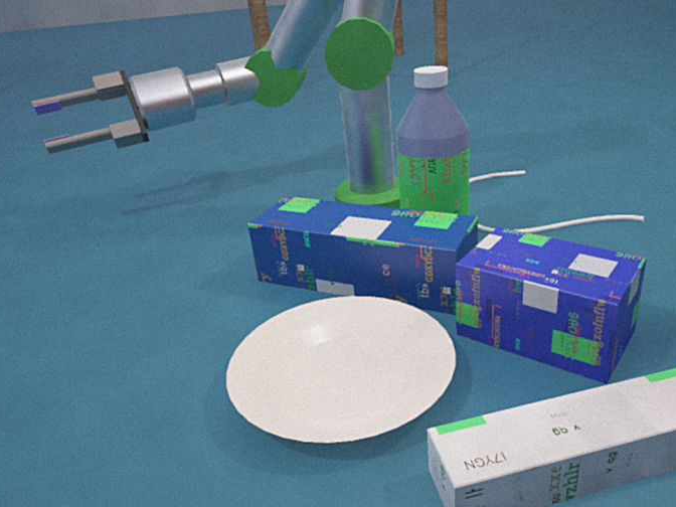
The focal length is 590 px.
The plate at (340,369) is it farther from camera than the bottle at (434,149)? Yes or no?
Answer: No
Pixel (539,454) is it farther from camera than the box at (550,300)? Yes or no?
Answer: No
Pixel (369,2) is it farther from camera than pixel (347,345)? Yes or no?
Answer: Yes
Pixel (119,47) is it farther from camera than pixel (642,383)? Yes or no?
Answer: Yes
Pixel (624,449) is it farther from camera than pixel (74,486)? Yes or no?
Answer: No
